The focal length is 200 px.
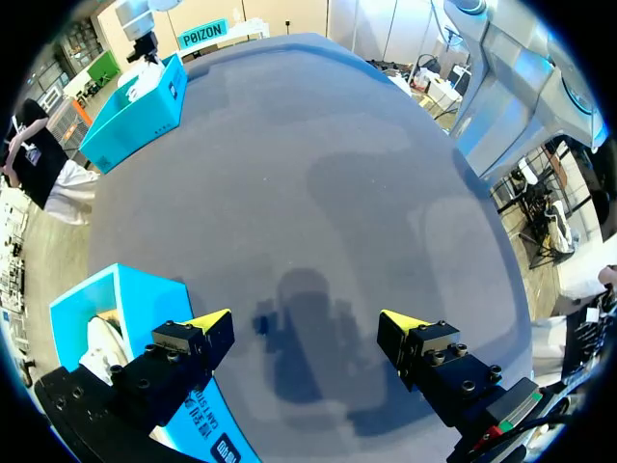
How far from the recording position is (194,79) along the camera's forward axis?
49.5 cm

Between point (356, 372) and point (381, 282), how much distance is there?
0.136m

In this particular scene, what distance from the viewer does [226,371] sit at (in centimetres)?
22.9

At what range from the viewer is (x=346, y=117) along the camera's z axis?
0.387m

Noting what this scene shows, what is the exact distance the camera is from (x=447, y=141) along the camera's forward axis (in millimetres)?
376

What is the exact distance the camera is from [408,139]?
36.9cm

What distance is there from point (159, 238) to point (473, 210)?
0.611 m

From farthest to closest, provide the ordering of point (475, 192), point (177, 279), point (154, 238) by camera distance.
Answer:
point (475, 192), point (154, 238), point (177, 279)

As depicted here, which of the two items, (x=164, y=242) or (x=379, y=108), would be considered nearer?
(x=164, y=242)

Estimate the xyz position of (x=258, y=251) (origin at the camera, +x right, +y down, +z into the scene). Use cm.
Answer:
(-7.0, 2.2, 29.0)

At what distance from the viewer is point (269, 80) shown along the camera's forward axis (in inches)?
17.76

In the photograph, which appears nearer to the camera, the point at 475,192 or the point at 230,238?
the point at 230,238

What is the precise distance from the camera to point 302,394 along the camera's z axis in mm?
221

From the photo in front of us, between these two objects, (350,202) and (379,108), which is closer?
(350,202)

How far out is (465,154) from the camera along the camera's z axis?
57.2 cm

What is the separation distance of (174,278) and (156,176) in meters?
0.241

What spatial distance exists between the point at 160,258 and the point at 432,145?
598 millimetres

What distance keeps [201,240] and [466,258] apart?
1.490 ft

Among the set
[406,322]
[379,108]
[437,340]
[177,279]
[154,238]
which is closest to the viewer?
[437,340]

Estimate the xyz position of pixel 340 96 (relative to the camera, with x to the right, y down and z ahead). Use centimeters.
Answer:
(8.4, -34.7, 41.7)

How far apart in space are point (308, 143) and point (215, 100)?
0.325 metres

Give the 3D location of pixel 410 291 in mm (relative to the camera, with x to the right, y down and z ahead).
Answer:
(154, 82, 268)

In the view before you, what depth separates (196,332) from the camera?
69mm
